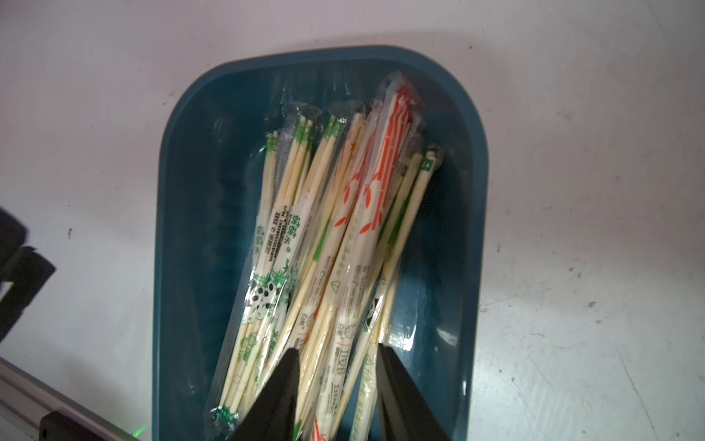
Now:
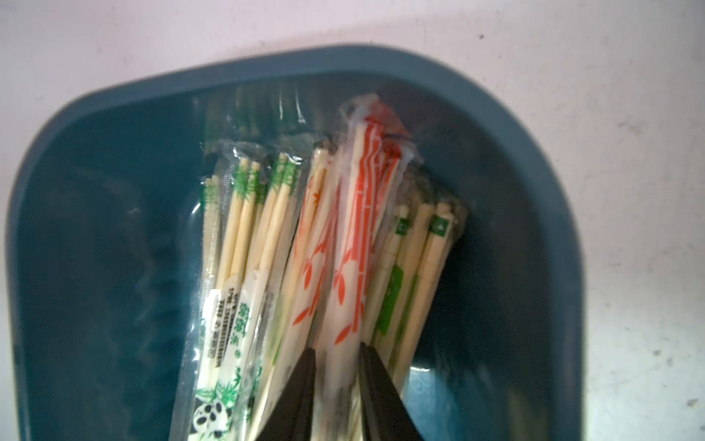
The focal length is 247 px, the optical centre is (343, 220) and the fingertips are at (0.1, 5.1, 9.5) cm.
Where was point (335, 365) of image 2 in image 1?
[358, 247]
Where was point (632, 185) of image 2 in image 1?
[562, 154]
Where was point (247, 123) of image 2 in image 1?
[306, 93]
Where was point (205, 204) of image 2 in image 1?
[267, 151]
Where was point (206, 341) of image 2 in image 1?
[264, 241]
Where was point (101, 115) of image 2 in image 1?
[229, 77]
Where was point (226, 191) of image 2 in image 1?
[287, 139]
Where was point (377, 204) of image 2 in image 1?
[397, 147]
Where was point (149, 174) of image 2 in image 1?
[237, 124]
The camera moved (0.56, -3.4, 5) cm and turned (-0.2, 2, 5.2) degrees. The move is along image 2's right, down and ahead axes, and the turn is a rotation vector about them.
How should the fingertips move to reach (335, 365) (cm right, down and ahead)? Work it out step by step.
Same point in image 1: (358, 247)
Lens distortion: small
Without the rotation = (358, 247) rotated by (0.2, -2, -5.2) degrees = (352, 245)
Parallax in y = 245 - 365 = -120 px
Pixels from centre = 245 - 220 = 25 px
Depth = (focal length × move down - pixels from centre × move ahead) / parallax = (247 × (-3.4) - 25 × 5) / (-120) = (-839.8 - 125) / (-120) = -964.8 / (-120) = 8.0 cm
Right of the camera ≈ -0.2 cm
Down from the camera ≈ 4.4 cm
From the fingertips = (right, down, depth) - fingertips = (-0.2, 4.4, 8.0) - (0.1, 5.1, 9.5) = (-0.3, -0.7, -1.5) cm
Would the fingertips close on that exact spot? maybe
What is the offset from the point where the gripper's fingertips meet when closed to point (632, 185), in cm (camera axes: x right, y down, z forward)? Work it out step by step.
Same point in image 1: (562, 154)
Lens distortion: small
Without the rotation = (562, 154) rotated by (0.2, -2, -5.2) degrees = (541, 136)
Parallax in x = 541 - 632 = -91 px
Pixels from centre = 541 - 343 = 198 px
Depth = (focal length × move right - pixels from centre × move ahead) / parallax = (247 × 0.56 - 198 × 5) / (-91) = (138.32 - 990) / (-91) = -851.68 / (-91) = 9.4 cm
Right of the camera = (x - centre x) × depth / focal length = (632 - 343) × 9.4 / 247 = 11.0 cm
Down from the camera = (y - centre y) × depth / focal length = (185 - 220) × 9.4 / 247 = -1.3 cm
From the fingertips = (right, down, depth) - fingertips = (11.0, -1.3, 9.4) - (0.1, 5.1, 9.5) = (10.9, -6.4, -0.1) cm
Would the fingertips close on that exact spot? no
